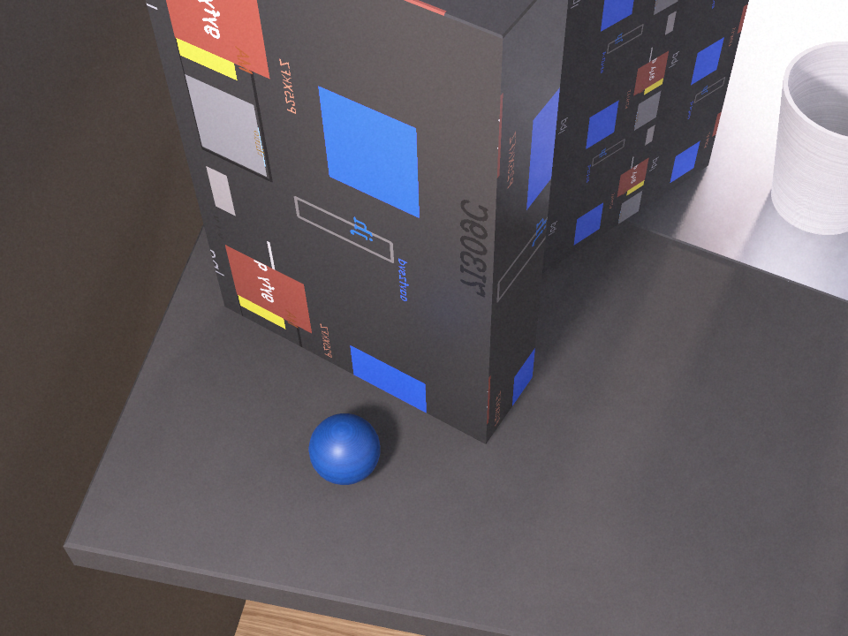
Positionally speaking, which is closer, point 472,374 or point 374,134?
point 374,134

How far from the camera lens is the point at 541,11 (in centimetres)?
46.2

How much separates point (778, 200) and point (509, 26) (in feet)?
1.260

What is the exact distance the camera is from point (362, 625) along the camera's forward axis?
1462 mm

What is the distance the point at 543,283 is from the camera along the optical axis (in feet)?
2.454

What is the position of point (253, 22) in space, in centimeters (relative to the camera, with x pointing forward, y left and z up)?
(51.8, 7.5, 13.0)

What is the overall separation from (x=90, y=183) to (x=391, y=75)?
433 millimetres

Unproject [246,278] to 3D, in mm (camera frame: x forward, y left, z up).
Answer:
(697, 105, 23)

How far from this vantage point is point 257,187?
616 mm

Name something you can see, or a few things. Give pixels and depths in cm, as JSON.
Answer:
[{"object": "ball", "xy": [344, 449], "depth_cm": 63.6}]

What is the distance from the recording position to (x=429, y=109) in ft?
1.617

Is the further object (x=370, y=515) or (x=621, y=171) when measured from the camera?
(x=621, y=171)

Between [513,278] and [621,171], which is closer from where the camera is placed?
[513,278]

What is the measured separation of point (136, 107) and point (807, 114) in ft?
1.635

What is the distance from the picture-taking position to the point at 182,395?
0.703 meters

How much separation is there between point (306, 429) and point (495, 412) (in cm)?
11.1

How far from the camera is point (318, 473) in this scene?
25.53 inches

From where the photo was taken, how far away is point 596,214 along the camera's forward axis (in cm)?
74.4
